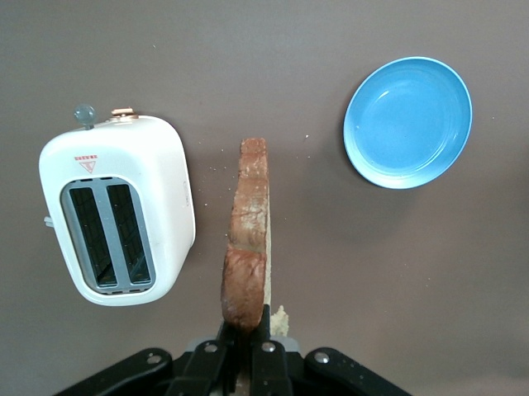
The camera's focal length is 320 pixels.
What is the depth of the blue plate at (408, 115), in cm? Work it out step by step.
True size: about 19.6 cm
Edge pixels: (407, 58), (407, 187)
Apparent size = 187 - 58 = 129 px
Distance = focal length * true size / apparent size = 320 * 19.6 / 129 = 48.6 cm
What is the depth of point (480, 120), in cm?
51.4
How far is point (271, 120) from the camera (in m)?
0.497
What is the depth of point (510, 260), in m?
0.605
